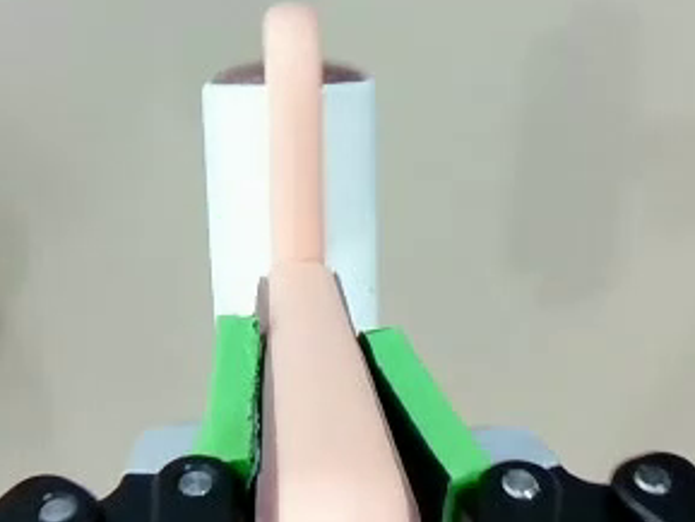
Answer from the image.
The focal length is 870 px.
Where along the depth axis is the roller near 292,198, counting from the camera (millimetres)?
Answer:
178 mm or so.
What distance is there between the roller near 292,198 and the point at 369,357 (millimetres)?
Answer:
They're about 46 mm apart.
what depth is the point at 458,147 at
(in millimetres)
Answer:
442 mm or so.
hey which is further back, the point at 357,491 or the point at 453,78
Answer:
The point at 453,78 is the more distant one.
